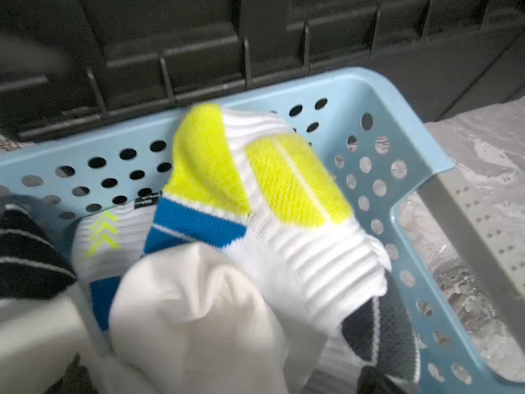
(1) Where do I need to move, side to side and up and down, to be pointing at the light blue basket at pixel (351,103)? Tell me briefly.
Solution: Just 66 mm to the right and 78 mm up.
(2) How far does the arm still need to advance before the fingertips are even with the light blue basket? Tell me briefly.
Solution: 96 mm along the approach axis.
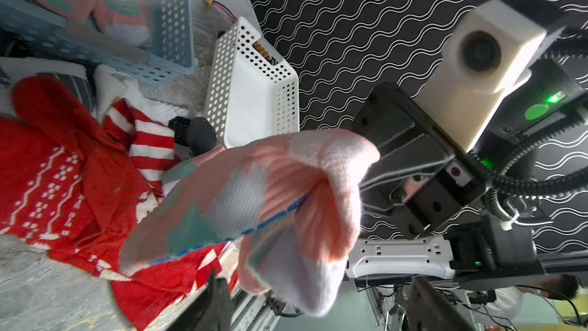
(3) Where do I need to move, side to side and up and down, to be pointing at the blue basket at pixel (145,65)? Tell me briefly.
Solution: Just 242 mm to the left and 28 mm up.
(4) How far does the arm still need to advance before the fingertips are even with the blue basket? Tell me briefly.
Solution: 296 mm along the approach axis.
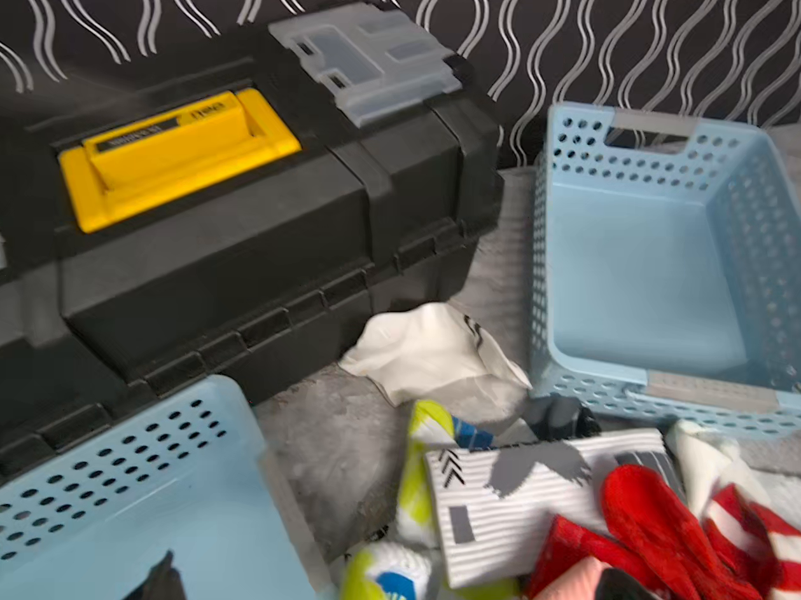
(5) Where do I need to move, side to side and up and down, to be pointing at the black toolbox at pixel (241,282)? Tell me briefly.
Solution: Just 86 mm to the left and 11 mm up.
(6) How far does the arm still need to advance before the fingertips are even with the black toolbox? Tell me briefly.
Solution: 173 mm along the approach axis.
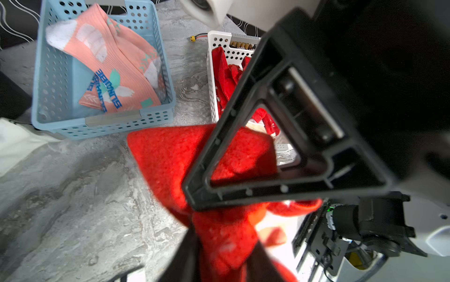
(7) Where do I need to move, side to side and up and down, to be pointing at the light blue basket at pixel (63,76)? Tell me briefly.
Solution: Just 319 mm to the left and 41 mm up.
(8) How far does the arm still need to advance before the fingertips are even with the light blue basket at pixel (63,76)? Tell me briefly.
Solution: 269 mm along the approach axis.
